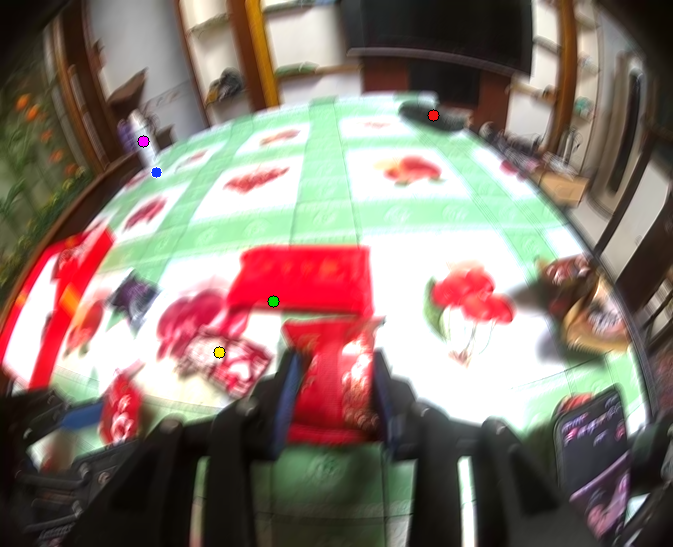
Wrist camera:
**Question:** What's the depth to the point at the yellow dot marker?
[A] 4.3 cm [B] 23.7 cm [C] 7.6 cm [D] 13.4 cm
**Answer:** D

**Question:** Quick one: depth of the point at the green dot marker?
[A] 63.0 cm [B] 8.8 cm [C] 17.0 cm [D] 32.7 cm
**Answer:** C

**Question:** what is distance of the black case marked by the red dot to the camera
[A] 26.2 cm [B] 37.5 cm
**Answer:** B

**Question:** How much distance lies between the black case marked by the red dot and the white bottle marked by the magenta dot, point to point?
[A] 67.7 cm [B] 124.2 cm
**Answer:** A

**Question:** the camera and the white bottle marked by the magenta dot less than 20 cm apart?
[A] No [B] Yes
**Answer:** A

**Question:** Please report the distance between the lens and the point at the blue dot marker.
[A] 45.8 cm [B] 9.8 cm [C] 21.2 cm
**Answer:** A

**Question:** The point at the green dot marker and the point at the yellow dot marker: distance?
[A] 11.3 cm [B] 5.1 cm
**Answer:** B

